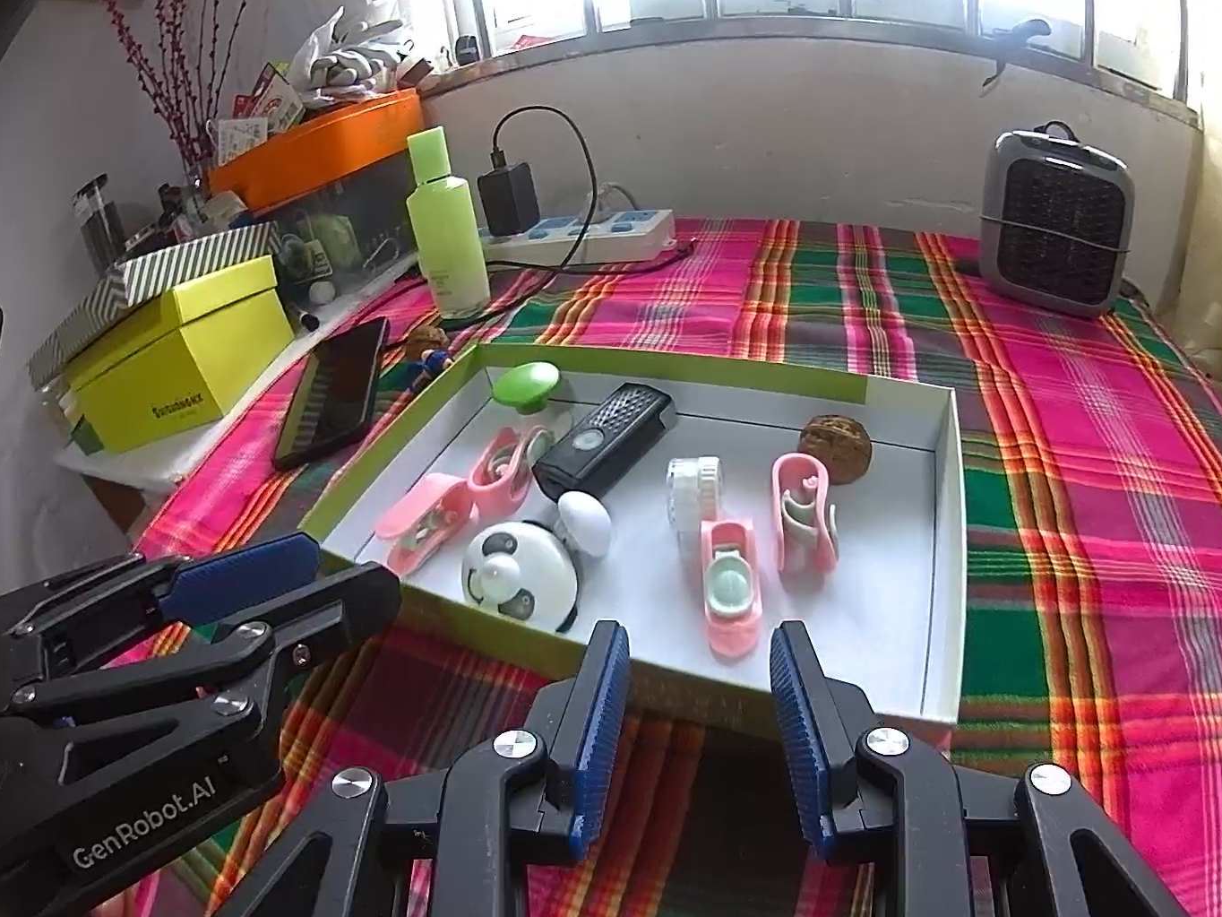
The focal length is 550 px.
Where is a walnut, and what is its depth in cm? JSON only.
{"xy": [839, 443], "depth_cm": 21.3}
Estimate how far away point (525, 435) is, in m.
0.254
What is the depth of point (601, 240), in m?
0.426
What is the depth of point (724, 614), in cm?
16.2
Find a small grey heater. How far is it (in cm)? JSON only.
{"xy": [1058, 200], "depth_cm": 28.1}
